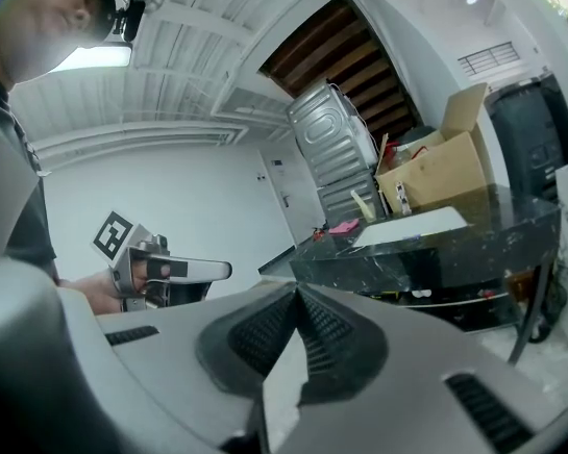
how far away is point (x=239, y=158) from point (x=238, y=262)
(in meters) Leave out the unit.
1.732
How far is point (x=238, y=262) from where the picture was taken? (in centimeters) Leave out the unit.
224.8
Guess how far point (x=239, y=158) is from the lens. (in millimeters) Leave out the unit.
2536
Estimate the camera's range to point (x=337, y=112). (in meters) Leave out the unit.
0.957
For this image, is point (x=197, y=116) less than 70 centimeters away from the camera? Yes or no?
No.
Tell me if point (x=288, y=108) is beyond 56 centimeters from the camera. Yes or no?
Yes.
